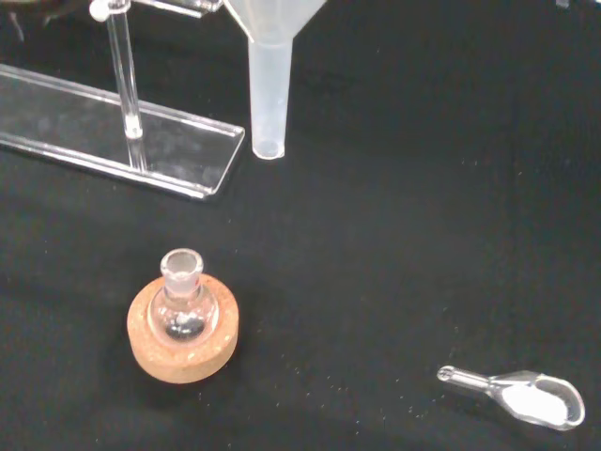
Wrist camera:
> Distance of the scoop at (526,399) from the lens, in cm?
Looks like 42.2 cm.
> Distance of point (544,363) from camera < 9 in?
No.
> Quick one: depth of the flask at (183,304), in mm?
Around 389 mm.
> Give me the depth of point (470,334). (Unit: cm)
Approximately 46.6 cm.
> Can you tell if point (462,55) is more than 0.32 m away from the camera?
Yes.
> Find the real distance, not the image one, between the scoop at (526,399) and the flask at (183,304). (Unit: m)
Approximately 0.256 m.
